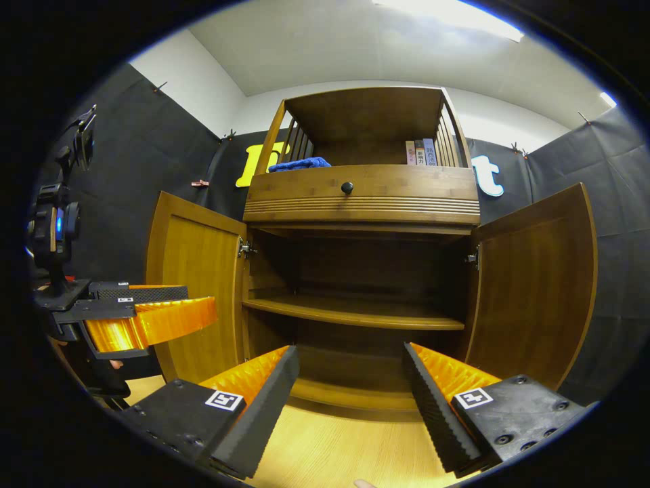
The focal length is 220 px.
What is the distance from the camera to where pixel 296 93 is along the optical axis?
5.446 feet

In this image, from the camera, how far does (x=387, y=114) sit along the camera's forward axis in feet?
2.222

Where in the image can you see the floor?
(347,448)

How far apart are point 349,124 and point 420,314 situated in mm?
849

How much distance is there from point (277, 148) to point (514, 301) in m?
1.219

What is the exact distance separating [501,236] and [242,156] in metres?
1.273

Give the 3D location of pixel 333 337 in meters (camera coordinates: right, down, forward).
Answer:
(0.025, 0.405, 0.757)

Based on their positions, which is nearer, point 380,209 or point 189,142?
point 380,209

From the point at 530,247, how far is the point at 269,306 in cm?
52.3

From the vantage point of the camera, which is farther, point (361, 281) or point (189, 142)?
point (189, 142)

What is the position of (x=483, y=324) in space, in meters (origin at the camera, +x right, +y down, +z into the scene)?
(0.275, 0.161, 0.281)

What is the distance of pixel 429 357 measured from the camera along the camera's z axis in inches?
4.19

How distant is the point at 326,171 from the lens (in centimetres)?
49.3

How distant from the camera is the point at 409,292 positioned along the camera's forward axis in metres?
0.714

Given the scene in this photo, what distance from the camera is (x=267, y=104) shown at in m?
1.710

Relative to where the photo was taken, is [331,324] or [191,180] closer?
[331,324]

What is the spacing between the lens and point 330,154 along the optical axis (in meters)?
0.936

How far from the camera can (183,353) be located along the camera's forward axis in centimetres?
30.0
